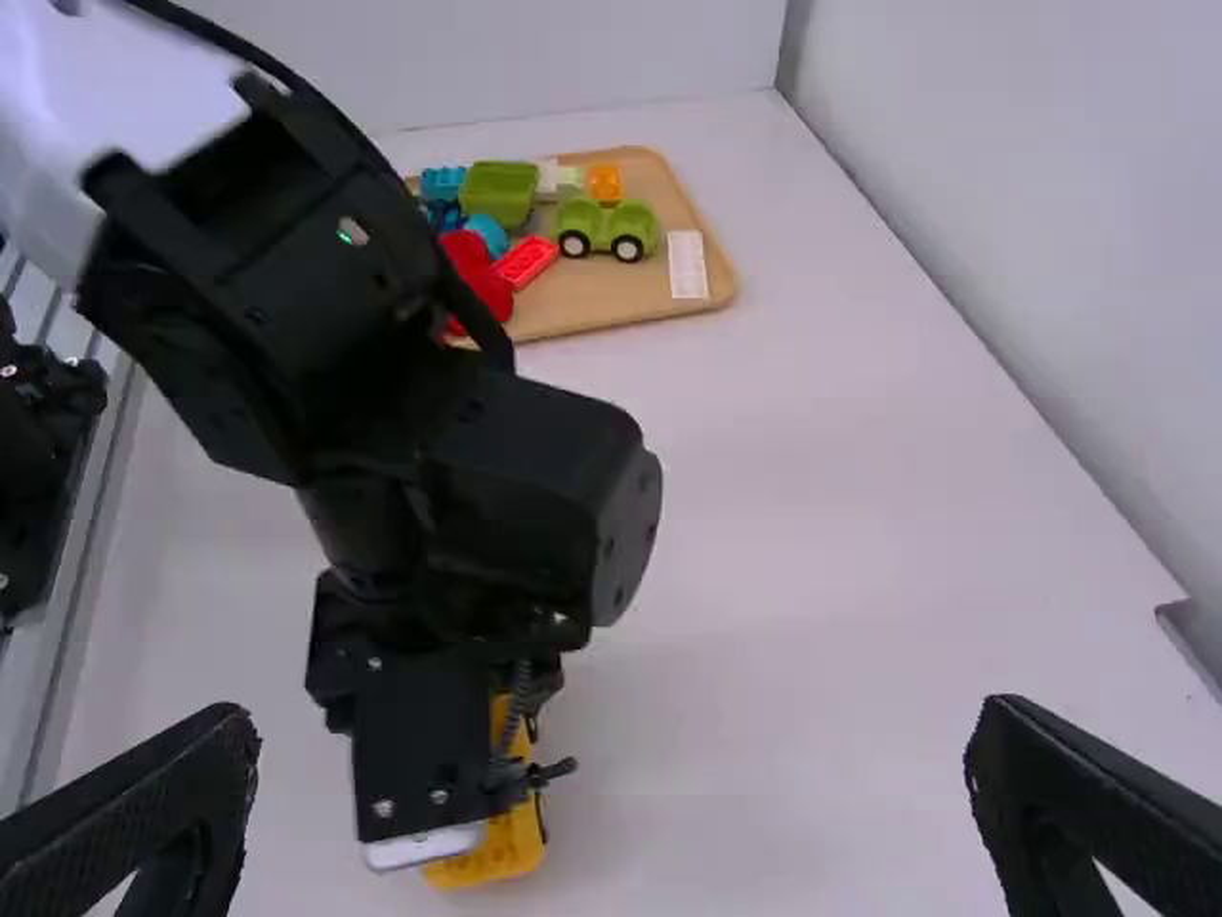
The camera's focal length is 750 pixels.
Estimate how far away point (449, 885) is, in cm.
34.4
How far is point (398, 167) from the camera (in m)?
0.786
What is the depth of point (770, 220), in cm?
72.2
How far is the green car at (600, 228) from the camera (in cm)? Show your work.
Actual span ~ 9.0 cm
Endpoints: (558, 224), (659, 234)
Span in the image = sqrt((659 - 558)**2 + (234 - 224)**2) = 101 px
Depth = focal length * actual span / span in the image = 750 * 9.0 / 101 = 66.8 cm
